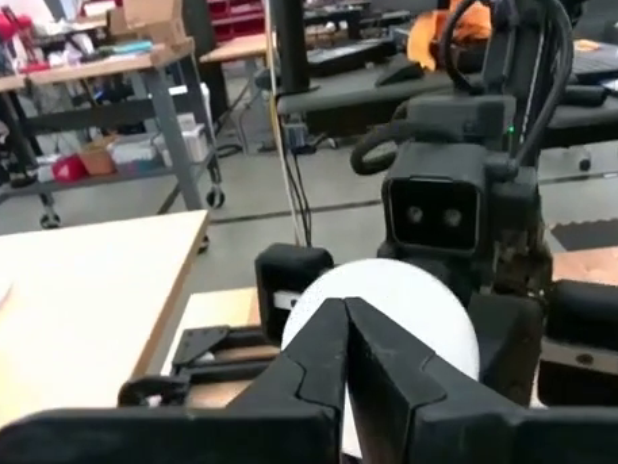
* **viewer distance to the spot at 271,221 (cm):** 259.2
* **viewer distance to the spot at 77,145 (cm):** 261.5
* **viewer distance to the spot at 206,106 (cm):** 259.6
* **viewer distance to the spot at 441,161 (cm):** 20.5
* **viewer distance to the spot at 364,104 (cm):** 67.6
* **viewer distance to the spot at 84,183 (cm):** 235.3
